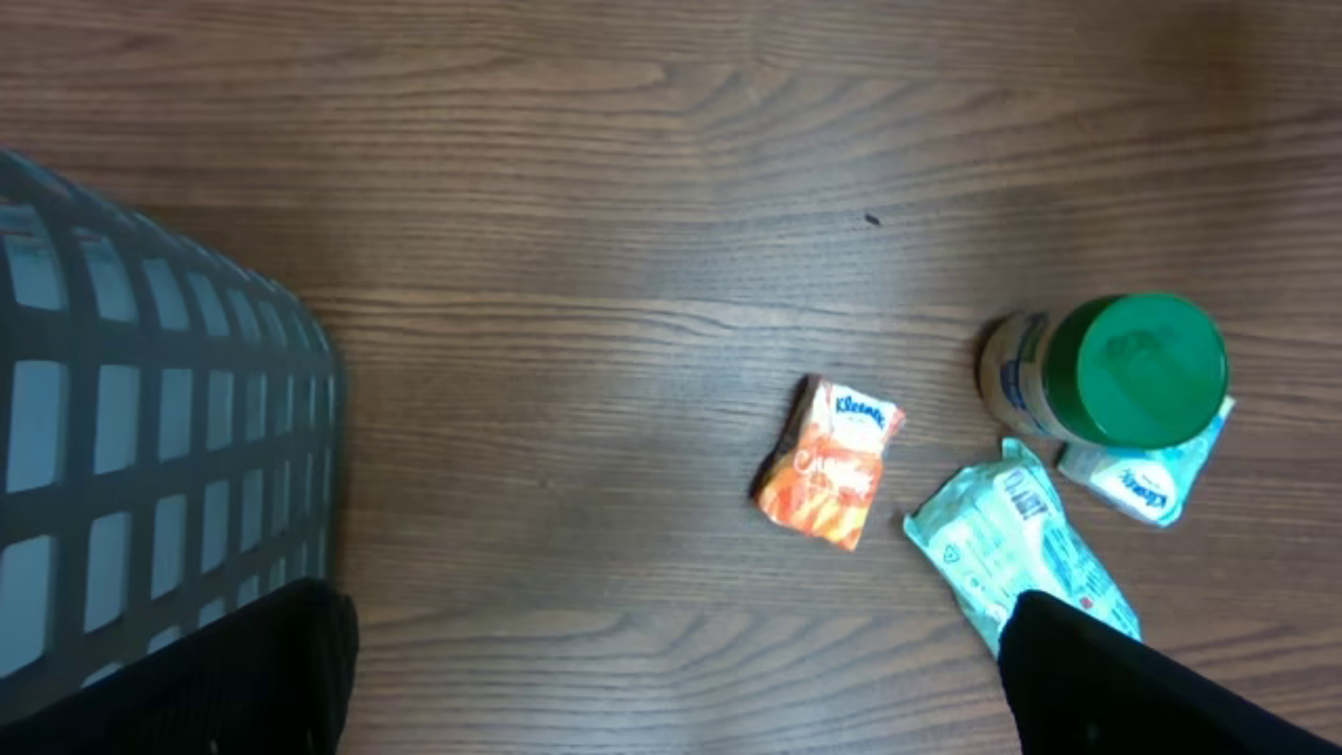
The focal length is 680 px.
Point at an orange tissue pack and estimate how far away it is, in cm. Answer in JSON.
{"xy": [823, 468], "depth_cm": 32.7}
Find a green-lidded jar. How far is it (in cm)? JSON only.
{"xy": [1101, 374], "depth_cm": 27.7}
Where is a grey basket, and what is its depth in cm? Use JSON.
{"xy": [175, 376], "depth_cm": 19.3}
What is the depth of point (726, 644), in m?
0.357
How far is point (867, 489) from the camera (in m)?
0.328
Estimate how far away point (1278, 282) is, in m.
0.367
